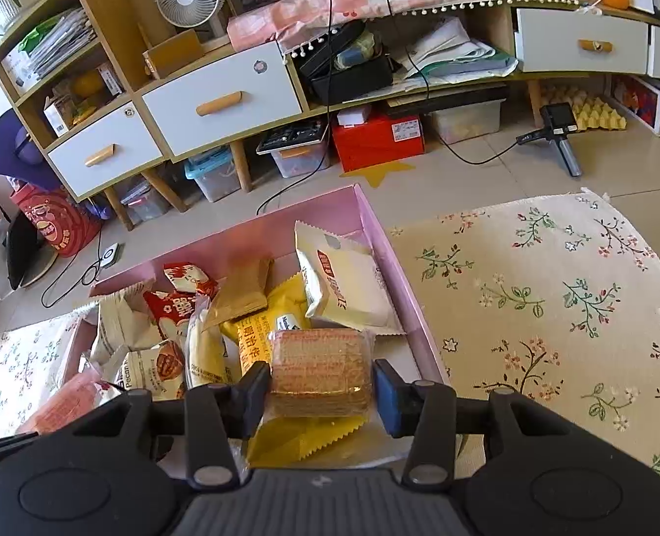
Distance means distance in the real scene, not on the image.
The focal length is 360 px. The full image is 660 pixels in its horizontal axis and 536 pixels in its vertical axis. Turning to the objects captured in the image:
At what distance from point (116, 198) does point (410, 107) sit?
91.2cm

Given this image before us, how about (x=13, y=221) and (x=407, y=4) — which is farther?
(x=13, y=221)

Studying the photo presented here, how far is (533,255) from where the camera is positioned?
235 millimetres

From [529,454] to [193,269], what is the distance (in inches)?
10.37

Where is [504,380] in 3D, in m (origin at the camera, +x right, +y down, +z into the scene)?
(0.100, 0.063, 0.184)

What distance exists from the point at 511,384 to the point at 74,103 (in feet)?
4.031

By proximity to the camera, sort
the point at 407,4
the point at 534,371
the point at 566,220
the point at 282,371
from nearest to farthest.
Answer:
the point at 282,371 < the point at 534,371 < the point at 566,220 < the point at 407,4

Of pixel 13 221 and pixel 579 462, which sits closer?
pixel 579 462

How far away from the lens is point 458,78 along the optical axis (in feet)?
2.405

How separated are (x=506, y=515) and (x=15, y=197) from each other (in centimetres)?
149.5

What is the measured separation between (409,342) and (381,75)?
0.738m

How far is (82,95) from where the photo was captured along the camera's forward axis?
83.3cm

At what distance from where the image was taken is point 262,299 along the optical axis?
21.0 centimetres

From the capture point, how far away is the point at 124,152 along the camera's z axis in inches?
33.88

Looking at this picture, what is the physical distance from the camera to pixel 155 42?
75.0cm

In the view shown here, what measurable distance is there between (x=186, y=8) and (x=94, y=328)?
0.856 meters

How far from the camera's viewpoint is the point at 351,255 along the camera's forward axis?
249 mm

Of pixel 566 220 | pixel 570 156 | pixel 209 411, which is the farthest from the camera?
pixel 570 156

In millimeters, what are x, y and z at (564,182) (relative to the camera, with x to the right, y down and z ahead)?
(562, -211, 727)

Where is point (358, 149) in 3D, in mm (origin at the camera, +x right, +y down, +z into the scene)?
(75, -309, 916)

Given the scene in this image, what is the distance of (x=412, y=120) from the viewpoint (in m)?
0.855

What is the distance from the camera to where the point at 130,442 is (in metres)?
0.059

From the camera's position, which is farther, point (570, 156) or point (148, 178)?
point (148, 178)
